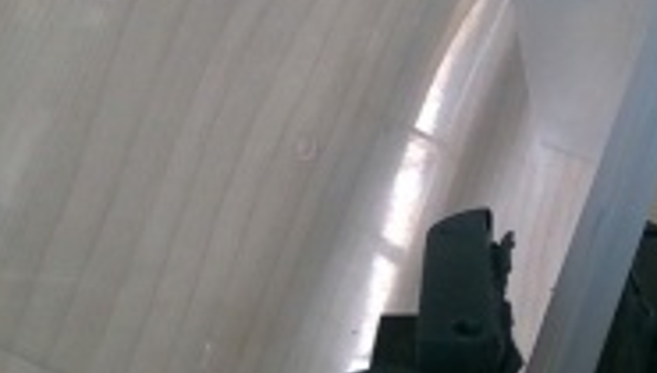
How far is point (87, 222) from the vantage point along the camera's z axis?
0.673 ft

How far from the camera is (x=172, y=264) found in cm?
19.7

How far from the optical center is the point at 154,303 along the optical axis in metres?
0.20

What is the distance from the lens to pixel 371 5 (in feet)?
0.64

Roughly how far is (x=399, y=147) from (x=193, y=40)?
0.06 m

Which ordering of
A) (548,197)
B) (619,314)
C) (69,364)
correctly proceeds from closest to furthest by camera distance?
(619,314)
(548,197)
(69,364)

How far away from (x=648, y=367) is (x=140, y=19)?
17.0 centimetres

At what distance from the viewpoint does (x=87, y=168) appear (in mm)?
208

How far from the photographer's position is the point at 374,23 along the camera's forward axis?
0.19m

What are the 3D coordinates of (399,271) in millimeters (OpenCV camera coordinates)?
(17, 20, 180)

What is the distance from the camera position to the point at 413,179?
0.601 feet

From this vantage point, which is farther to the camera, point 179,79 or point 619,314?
point 179,79

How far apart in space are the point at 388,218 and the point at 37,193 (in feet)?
0.30

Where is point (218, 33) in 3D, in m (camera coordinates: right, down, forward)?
(-0.026, -0.038, 0.204)

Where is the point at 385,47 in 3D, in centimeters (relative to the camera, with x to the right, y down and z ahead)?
(1.5, -3.4, 19.0)

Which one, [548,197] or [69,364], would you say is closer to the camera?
[548,197]

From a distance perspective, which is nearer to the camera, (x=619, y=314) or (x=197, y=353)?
(x=619, y=314)

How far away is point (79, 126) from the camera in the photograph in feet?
0.69

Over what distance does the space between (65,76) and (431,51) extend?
95 millimetres

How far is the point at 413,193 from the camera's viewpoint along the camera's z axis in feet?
0.60

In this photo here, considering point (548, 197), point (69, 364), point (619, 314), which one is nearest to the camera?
point (619, 314)

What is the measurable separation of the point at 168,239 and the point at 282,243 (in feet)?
0.10
